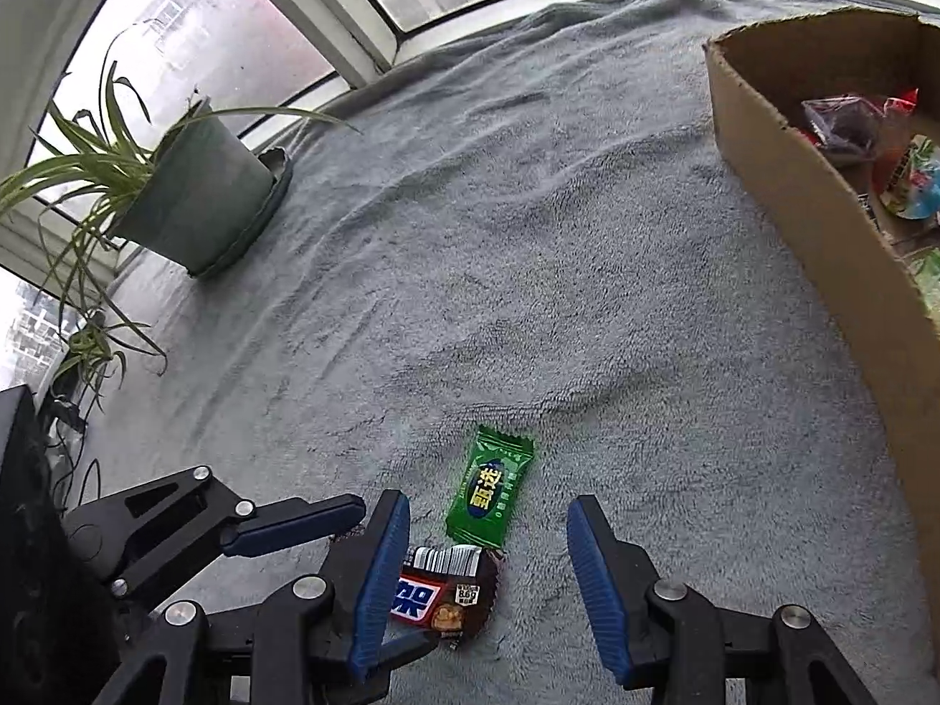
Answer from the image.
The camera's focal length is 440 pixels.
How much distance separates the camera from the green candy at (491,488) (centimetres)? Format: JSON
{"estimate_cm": 16.0}

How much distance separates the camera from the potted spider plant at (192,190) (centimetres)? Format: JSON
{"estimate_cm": 26.8}

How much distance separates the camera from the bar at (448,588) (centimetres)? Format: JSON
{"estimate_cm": 14.5}

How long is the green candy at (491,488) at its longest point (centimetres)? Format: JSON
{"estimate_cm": 4.3}

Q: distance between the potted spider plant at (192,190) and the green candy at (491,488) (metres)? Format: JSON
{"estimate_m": 0.322}

